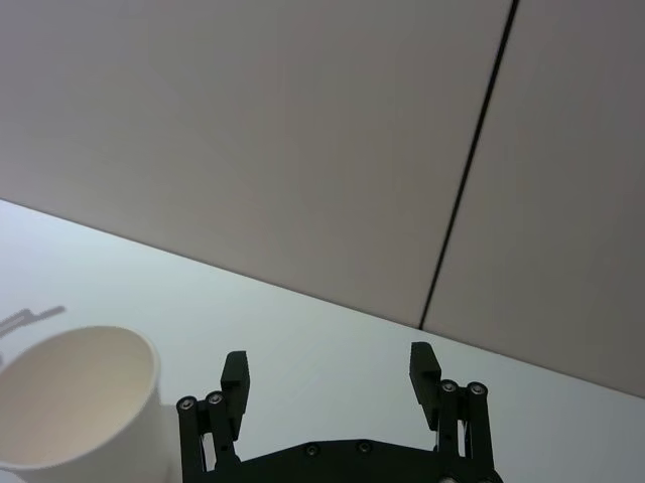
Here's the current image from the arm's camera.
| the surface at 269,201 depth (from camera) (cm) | 39 |
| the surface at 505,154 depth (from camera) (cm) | 28 |
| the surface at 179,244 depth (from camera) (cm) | 48 |
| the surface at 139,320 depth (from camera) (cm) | 42 |
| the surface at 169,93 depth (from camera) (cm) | 36 |
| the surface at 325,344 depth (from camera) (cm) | 40 |
